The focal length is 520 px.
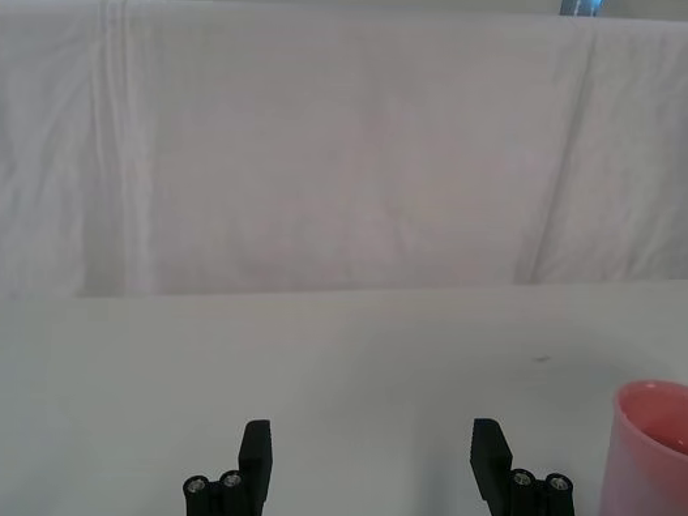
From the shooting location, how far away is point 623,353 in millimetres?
487

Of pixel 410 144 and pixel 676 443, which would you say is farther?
pixel 410 144

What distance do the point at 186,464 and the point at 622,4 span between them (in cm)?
70.9

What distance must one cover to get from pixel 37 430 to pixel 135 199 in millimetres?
269

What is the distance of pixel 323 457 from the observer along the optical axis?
1.152 ft

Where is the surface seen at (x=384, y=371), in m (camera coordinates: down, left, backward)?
(0.098, -0.035, -0.446)

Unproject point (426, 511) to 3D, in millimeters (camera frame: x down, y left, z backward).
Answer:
(156, -51, -317)

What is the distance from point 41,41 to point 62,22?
27 millimetres

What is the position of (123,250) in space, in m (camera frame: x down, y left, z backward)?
(-0.009, 0.249, -0.583)

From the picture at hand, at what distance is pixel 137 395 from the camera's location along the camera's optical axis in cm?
40.9

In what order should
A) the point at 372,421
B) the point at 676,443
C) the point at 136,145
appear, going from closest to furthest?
the point at 676,443
the point at 372,421
the point at 136,145

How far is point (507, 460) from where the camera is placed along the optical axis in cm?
15.4

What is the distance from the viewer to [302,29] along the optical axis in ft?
1.672

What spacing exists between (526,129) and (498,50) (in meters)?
0.095

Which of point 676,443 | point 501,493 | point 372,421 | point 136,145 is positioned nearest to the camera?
point 501,493

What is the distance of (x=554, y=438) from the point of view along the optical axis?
37.7 cm

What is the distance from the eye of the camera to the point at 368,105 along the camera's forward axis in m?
0.550

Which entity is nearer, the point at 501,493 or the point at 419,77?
the point at 501,493

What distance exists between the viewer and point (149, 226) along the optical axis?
1.888 ft

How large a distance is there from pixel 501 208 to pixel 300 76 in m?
0.281

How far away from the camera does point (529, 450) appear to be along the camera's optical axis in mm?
366

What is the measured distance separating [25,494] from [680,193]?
738 mm

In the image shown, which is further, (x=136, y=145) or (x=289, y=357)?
(x=136, y=145)
